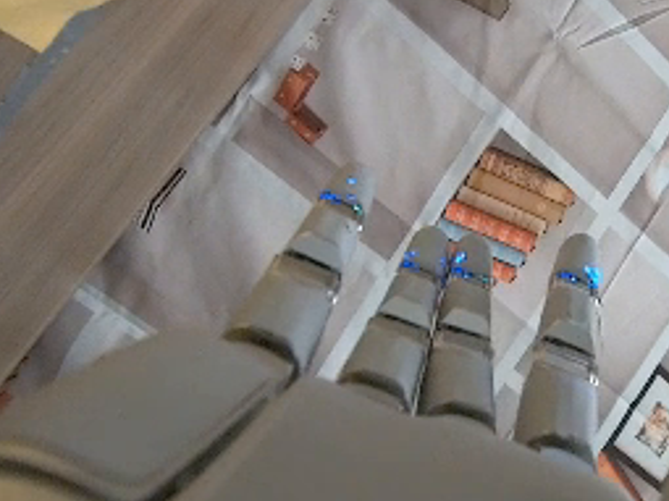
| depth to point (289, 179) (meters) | 0.610 |
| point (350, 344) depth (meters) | 0.613 |
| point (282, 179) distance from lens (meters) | 0.610 |
